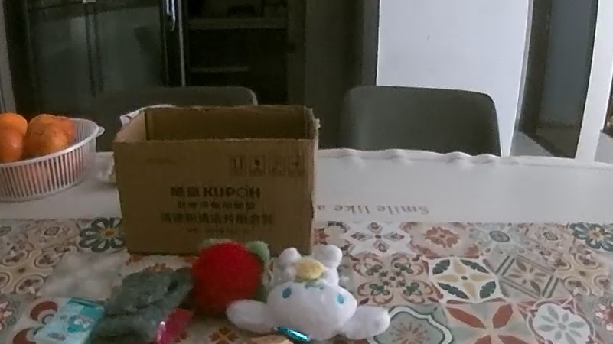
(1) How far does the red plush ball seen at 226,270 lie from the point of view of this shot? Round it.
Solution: 45 centimeters
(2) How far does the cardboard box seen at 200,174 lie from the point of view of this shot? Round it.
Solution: 52 centimeters
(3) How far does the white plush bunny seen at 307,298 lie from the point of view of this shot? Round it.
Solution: 42 centimeters
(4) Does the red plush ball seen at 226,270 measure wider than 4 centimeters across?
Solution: Yes
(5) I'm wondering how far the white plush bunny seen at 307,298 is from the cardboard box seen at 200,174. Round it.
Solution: 19 centimeters
